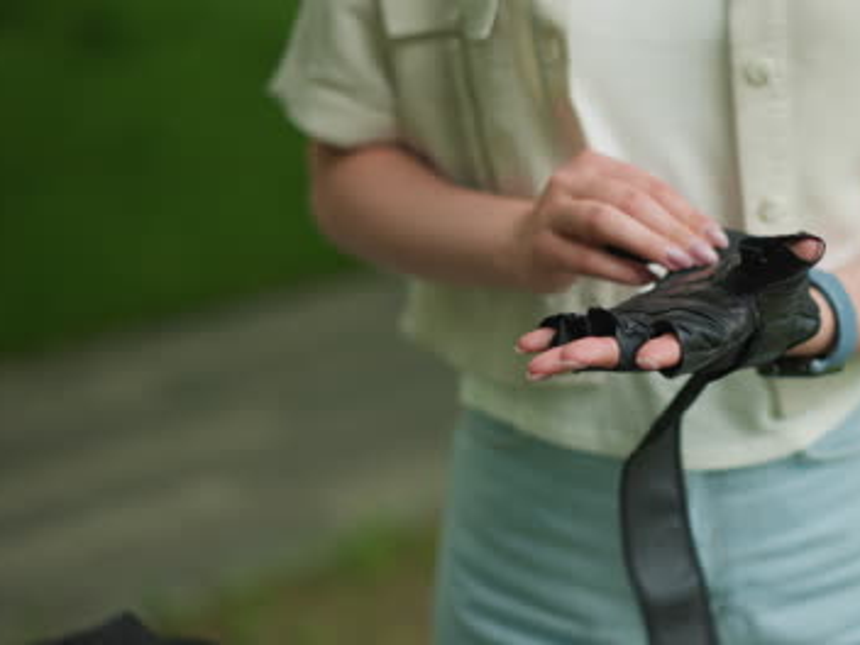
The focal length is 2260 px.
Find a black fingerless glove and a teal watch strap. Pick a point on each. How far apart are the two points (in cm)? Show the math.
Black fingerless glove: at (712, 311), depth ≈ 119.3 cm
Teal watch strap: at (841, 333), depth ≈ 130.7 cm
Offset across the image ≈ 8.4 cm
Depth offset = 130.7 - 119.3 = 11.4 cm
Total distance = √(offset across the image² + depth offset²) = √(8.4² + 11.4²) = 14.2 cm
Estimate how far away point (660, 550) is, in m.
1.364
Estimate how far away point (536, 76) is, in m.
1.363
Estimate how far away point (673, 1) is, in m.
1.333
